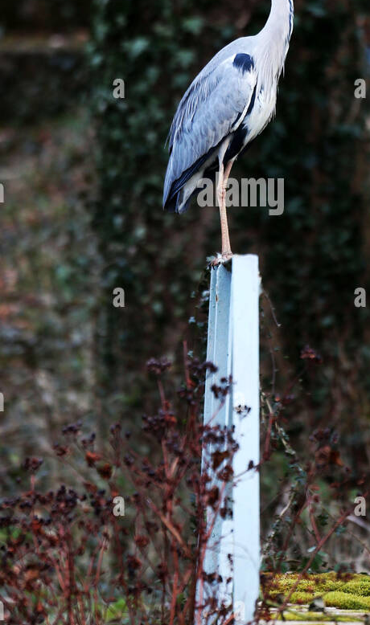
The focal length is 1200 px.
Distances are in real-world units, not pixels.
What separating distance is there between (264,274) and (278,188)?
0.51 metres

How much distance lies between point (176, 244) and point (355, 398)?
1381 mm

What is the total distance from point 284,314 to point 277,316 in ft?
0.25

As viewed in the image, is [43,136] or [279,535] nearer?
[279,535]

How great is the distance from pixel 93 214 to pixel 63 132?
7.00 meters

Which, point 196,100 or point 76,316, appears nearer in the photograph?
point 196,100

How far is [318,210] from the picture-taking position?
7063 mm

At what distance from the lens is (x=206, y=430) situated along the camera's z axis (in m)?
3.72

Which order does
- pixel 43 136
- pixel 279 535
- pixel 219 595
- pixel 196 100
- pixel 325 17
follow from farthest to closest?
pixel 43 136 → pixel 325 17 → pixel 279 535 → pixel 196 100 → pixel 219 595

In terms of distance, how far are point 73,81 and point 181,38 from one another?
7992 millimetres

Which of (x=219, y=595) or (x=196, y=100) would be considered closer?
(x=219, y=595)

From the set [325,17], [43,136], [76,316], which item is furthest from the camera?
[43,136]

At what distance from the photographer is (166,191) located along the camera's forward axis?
185 inches

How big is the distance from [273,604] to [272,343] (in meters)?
1.54

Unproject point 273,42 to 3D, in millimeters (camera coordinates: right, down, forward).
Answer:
(307, -942, 4119)

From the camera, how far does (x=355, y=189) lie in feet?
23.6

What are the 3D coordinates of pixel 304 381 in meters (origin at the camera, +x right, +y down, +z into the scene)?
(0.69, 0.40, 6.96)

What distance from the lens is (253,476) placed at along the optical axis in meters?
3.66

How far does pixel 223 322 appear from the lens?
162 inches

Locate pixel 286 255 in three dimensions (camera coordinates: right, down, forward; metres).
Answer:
(0.60, -0.33, 6.99)

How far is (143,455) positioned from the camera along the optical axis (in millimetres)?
6937

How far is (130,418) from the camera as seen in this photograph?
7.03m

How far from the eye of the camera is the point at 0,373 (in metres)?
10.5
